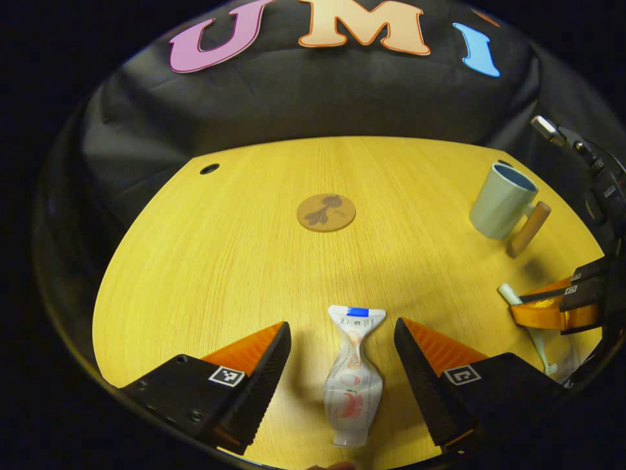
How far does the toothpaste at (353, 375) lie from the point of view of this shot, in millimetres? Roughly is fine. Leave out the unit.
Answer: 118
How far does pixel (223, 262) lie from the point of view of this shot, in millimetres? Roughly is fine. Leave out the unit.
Answer: 246
How far does pixel (214, 232) lie from the point of view of this shot, in millimetres? Roughly is fine. Leave out the unit.
Answer: 287
How far does pixel (212, 179) lie from the point of view of this shot, in millimetres? Roughly is fine. Leave out the unit.
Answer: 401
How far does pixel (189, 318) lie from the point of view of this shot, in millimetres? Roughly is fine. Leave out the unit.
Answer: 194
